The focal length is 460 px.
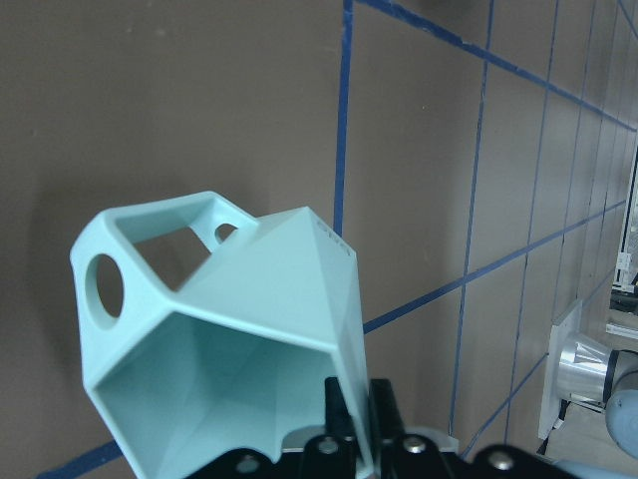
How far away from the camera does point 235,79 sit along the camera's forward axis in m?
0.24

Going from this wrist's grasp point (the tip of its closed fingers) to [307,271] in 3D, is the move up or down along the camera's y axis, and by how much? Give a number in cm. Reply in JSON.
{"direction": "up", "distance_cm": 4.7}

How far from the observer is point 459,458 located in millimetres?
116

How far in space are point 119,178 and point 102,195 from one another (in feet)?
0.03

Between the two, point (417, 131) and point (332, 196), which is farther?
point (417, 131)

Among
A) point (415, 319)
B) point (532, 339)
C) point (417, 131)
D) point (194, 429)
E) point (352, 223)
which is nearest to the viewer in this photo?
point (194, 429)

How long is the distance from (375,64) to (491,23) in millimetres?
227

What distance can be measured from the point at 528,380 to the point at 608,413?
0.15 metres

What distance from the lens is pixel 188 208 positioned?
199 millimetres

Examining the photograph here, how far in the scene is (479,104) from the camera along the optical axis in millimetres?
487

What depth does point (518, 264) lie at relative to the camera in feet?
2.27

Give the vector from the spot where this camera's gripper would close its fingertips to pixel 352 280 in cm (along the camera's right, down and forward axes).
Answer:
(0.0, -4.1, 3.3)

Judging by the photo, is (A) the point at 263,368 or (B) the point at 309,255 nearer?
(B) the point at 309,255

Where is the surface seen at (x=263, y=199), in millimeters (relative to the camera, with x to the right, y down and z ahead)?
(-34, -24, 267)

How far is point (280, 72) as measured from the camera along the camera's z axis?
0.26m

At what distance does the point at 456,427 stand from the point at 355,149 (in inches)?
16.41

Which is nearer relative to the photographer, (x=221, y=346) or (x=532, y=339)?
(x=221, y=346)

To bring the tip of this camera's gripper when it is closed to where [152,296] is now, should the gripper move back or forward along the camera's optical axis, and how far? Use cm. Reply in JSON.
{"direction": "back", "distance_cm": 3.5}

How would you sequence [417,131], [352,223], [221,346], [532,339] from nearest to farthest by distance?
[221,346], [352,223], [417,131], [532,339]

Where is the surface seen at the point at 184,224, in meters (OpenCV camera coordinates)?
(-0.060, -0.008, 0.204)

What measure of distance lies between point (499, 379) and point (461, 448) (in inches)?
5.54

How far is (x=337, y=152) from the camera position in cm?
31.3

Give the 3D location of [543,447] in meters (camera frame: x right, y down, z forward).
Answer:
(0.504, 0.468, 1.047)

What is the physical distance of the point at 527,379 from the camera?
33.48 inches

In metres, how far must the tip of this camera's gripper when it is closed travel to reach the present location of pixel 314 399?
0.03

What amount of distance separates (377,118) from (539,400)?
0.85 m

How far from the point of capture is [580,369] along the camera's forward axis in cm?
96.4
